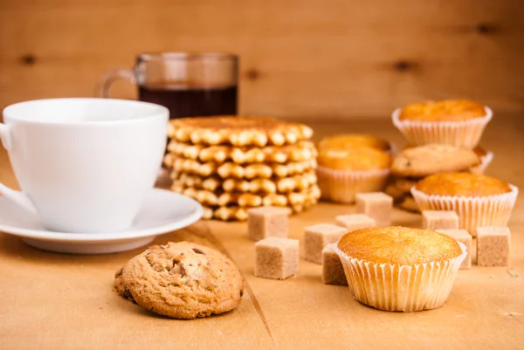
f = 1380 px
The round waffle at (244,153) sits deeper in the scene than the cookie with chocolate chip at (183,281), by 191 mm.
Going straight from the cookie with chocolate chip at (183,281) to the muffin in paper liner at (401,282) covers 108 mm.
The camera is separated from the glass cup of coffee at (182,84) by 972 mm.
The Euclidean distance from the baked muffin at (400,267) to the round waffle at (244,153) measures 209 mm.
Measured from the camera, the muffin in paper liner at (401,282) is 691 mm away.
The baked muffin at (400,267) lies at roughly 690 mm from the camera.
The camera's distance to the spot at (272,73) comes out to 1242 mm.
